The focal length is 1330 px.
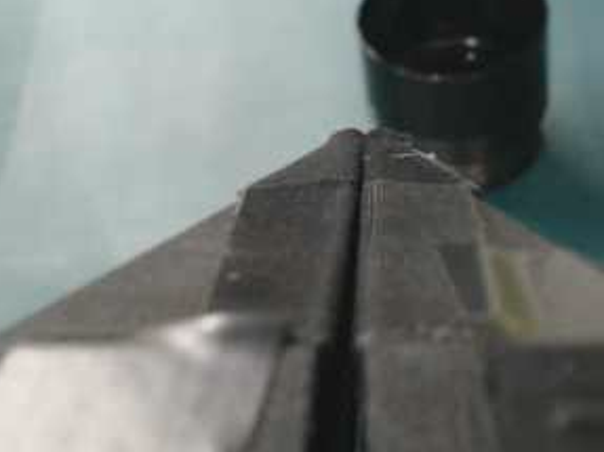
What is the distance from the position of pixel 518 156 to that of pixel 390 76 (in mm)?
66

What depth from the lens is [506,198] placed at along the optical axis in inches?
20.06

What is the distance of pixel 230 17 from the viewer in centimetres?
63.5

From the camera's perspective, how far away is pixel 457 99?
0.473 metres

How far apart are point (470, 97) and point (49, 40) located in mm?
256

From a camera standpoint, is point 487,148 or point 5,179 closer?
point 487,148

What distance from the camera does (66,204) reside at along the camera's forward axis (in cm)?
55.5

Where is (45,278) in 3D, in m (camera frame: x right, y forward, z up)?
(-0.099, 0.525, -0.020)

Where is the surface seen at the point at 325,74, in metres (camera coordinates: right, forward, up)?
(0.010, 0.590, 0.068)

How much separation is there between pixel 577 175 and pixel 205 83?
18.0 centimetres

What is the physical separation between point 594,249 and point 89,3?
0.305 meters

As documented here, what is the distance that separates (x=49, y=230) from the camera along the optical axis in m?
0.545

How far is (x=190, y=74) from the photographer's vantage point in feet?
1.992

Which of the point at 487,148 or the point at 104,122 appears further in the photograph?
the point at 104,122

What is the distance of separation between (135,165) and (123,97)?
0.050m

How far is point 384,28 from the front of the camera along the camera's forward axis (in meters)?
0.513

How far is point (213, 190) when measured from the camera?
545 millimetres

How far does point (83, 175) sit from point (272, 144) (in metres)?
0.081

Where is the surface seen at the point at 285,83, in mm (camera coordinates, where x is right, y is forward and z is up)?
(-7, 589, 64)

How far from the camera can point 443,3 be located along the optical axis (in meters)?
0.520
